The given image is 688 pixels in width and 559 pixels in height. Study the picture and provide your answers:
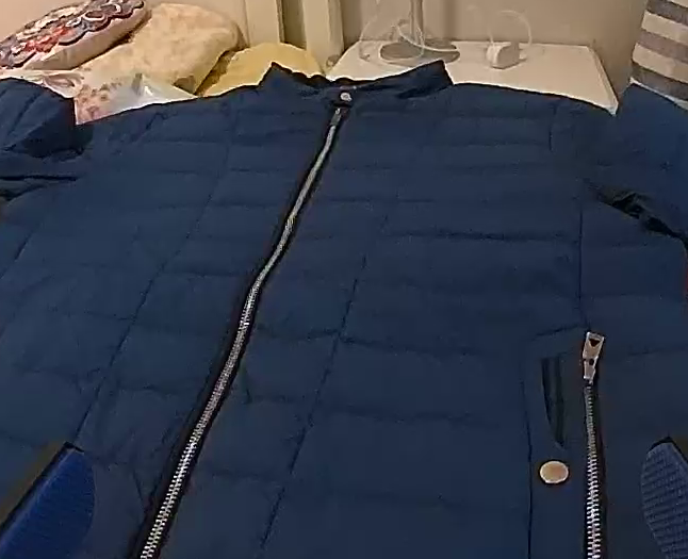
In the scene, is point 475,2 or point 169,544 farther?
point 475,2

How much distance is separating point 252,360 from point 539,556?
0.179 m

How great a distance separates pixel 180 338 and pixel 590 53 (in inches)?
44.96

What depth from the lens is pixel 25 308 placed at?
402 mm

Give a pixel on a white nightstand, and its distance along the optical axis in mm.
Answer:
[559, 70], 1131 mm

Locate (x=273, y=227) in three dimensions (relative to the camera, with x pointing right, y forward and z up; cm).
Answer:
(-5.0, 45.7, 3.6)

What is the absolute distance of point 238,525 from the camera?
0.855ft

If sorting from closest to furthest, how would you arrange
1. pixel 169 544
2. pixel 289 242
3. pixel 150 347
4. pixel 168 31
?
pixel 169 544 → pixel 150 347 → pixel 289 242 → pixel 168 31

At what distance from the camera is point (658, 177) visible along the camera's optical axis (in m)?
0.430

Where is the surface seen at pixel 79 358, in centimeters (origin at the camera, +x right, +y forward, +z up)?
(-15.3, 35.6, -4.6)

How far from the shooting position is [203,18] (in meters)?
1.271

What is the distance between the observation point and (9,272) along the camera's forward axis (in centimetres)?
43.9

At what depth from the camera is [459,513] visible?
0.261 m

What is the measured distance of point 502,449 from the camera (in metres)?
0.287

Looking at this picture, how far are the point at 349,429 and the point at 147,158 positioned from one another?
0.369m

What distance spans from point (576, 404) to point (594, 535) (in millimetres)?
76

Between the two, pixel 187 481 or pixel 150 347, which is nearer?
pixel 187 481

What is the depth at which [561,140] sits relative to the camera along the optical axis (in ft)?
1.719
